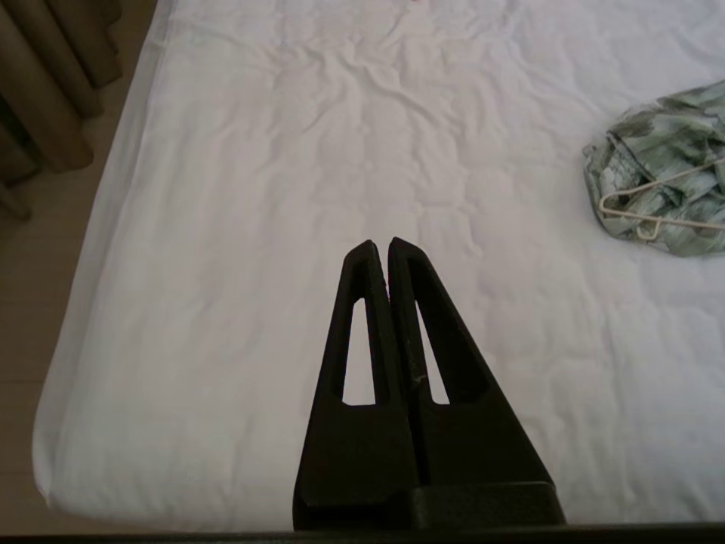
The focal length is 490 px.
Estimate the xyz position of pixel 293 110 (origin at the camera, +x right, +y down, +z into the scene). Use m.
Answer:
(-0.101, -0.232, 0.694)

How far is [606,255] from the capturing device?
1.878 feet

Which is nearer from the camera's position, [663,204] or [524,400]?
[524,400]

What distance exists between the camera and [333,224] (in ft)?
1.941

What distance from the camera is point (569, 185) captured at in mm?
620

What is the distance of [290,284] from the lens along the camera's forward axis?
0.549m

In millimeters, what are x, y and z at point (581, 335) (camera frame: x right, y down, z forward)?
(233, 68, 526)

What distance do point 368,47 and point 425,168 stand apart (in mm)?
260

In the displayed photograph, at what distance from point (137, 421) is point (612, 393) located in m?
0.476

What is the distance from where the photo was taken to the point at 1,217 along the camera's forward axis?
1.320m

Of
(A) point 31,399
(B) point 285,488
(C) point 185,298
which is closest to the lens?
(B) point 285,488

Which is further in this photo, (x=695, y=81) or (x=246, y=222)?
(x=695, y=81)

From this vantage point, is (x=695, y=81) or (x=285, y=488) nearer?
(x=285, y=488)

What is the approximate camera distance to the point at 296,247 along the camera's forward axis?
1.885 ft

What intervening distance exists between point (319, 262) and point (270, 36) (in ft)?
1.438

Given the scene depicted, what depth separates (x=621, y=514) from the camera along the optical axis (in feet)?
1.499

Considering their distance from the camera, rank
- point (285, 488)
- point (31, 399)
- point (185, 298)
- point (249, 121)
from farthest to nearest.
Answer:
1. point (31, 399)
2. point (249, 121)
3. point (185, 298)
4. point (285, 488)

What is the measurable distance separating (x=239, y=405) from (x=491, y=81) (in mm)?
568

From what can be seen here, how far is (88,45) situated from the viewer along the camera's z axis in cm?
143.5

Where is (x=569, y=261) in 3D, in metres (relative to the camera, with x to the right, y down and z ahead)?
(0.237, -0.013, 0.569)

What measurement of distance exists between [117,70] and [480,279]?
5.245ft

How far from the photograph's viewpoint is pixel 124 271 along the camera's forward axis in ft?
1.819

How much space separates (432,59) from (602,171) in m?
0.310
